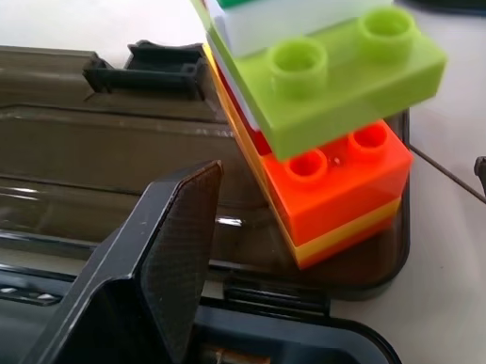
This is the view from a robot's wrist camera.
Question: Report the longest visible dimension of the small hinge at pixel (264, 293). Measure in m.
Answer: Maybe 0.028 m.

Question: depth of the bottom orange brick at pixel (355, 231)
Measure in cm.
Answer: Somewhere near 10.3 cm.

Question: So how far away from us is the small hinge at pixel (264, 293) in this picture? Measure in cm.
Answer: I'd say 9.6 cm.

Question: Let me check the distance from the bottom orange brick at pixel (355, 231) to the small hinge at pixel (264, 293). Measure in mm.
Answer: roughly 30 mm

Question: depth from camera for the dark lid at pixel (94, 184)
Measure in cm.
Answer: It's roughly 12.5 cm from the lens.

